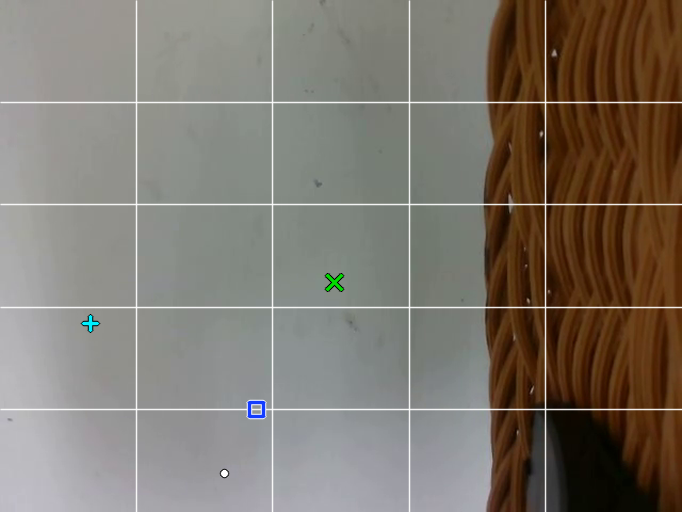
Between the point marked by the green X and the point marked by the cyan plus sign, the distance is 3.5 inches.
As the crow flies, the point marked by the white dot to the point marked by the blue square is 1.0 inches.
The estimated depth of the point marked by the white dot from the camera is 9.6 inches.
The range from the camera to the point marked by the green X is 10.1 inches.
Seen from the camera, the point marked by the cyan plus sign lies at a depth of 8.6 inches.
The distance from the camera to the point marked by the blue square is 9.8 inches.
